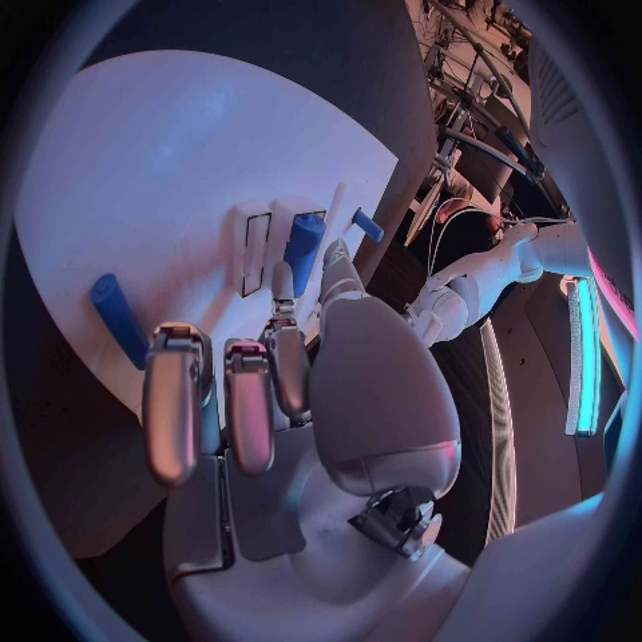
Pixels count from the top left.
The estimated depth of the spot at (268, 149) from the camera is 0.087 metres.
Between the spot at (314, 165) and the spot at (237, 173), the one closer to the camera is the spot at (237, 173).
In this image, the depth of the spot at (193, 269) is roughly 0.093 metres.
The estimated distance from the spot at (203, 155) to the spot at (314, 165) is 0.087 metres.
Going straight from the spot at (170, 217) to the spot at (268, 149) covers 0.062 metres.
